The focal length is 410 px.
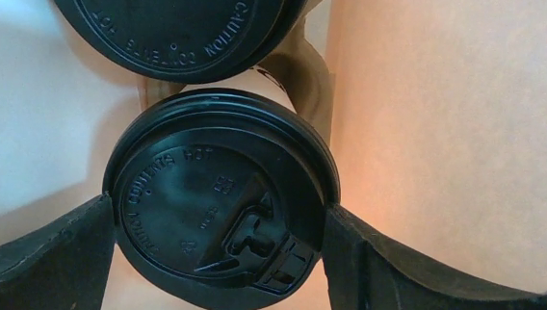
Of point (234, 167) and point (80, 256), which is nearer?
point (80, 256)

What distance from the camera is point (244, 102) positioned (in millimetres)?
128

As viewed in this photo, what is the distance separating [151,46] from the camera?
0.125 meters

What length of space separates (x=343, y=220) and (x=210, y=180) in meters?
0.044

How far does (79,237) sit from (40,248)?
0.059 ft

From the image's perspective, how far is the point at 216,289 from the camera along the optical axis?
147mm

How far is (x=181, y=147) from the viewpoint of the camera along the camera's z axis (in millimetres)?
129

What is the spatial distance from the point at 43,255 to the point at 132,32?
0.070 m

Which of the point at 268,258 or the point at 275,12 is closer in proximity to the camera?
the point at 275,12

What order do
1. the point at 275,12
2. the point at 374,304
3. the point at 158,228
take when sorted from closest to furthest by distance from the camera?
the point at 374,304, the point at 275,12, the point at 158,228

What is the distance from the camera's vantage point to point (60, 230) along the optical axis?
10.3 centimetres

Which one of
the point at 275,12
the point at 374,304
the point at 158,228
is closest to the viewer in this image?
the point at 374,304

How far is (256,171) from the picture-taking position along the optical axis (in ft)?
0.431

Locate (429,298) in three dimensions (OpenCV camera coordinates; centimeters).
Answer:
(2.4, 2.2, 6.6)

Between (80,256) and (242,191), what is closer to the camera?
(80,256)

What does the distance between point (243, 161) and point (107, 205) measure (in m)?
0.048

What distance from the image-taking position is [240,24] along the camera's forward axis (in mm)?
119

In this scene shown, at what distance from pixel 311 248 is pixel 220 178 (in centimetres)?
4.0

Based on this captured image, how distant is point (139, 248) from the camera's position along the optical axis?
0.468ft

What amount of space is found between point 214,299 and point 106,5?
107mm

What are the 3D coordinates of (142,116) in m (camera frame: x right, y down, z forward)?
(-0.043, -0.013, 0.131)

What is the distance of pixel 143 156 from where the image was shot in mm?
130

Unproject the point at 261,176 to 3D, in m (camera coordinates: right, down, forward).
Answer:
(-0.004, 0.007, 0.132)
